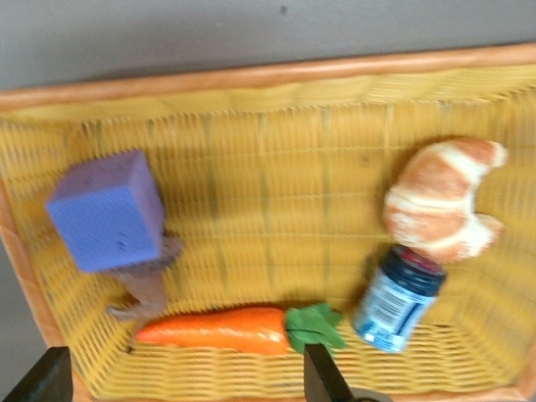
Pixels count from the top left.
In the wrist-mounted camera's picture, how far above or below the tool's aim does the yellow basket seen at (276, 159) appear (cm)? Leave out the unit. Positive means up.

7.9

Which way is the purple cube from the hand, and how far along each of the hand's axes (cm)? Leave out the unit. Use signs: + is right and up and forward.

(-6.0, 4.8, 10.2)

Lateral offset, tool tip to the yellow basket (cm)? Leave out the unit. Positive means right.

5.9

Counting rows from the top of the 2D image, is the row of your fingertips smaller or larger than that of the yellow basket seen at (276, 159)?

larger

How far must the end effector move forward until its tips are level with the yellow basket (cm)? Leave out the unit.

15.3

